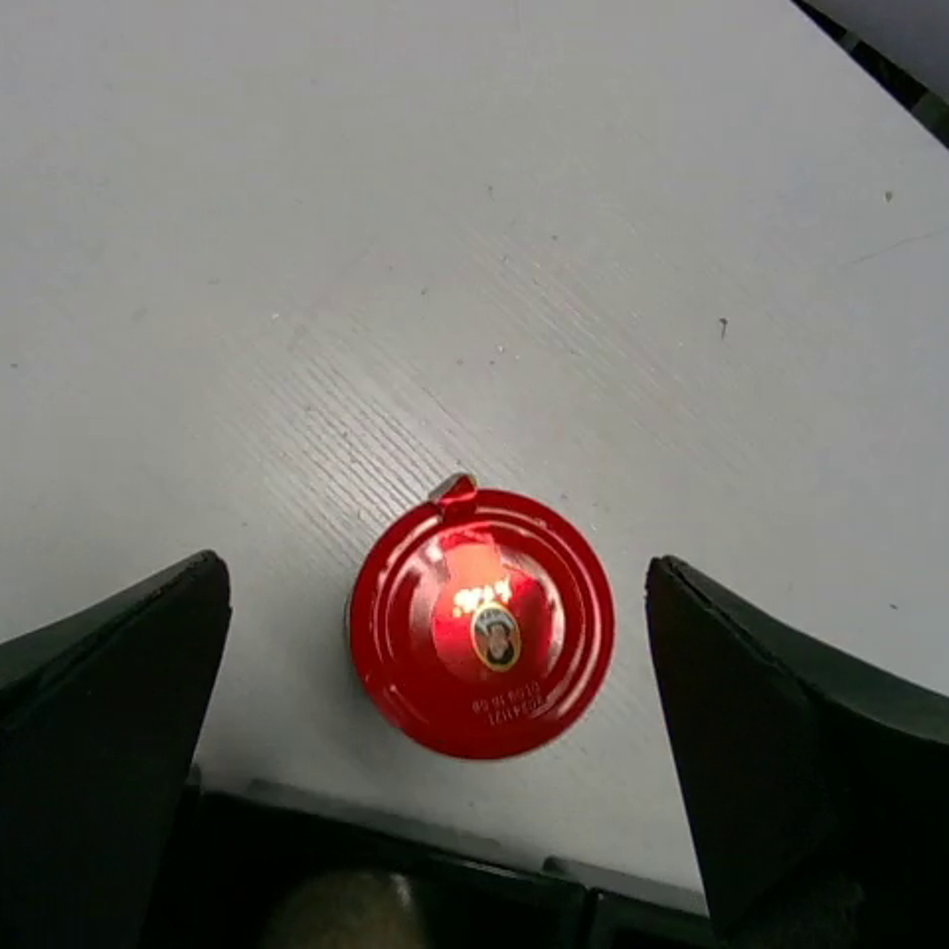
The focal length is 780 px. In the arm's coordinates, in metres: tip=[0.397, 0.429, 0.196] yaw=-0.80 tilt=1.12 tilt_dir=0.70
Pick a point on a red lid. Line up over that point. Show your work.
Red lid: pixel (479, 603)
Going straight down, the gripper lands at: (417, 590)
Offset right in the picture ≈ 0.016 m
Offset up in the picture ≈ -0.003 m
Picture right, in the arm's axes = (cos(yaw), sin(yaw)) = (cos(-0.80), sin(-0.80)) = (0.697, -0.717)
Picture up, in the arm's axes = (-sin(yaw), cos(yaw)) = (0.717, 0.697)
Move = offset right × picture right + offset up × picture up = 0.016 × (0.697, -0.717) + (-0.003) × (0.717, 0.697) = (0.009, -0.014) m
New position = tip + move = (0.397, 0.429) + (0.009, -0.014) = (0.406, 0.415) m
Length of the move = √(0.009² + (-0.014)²) = 0.017 m
Already lined up (within 0.02 m)? 0.017 < 0.02, so yes
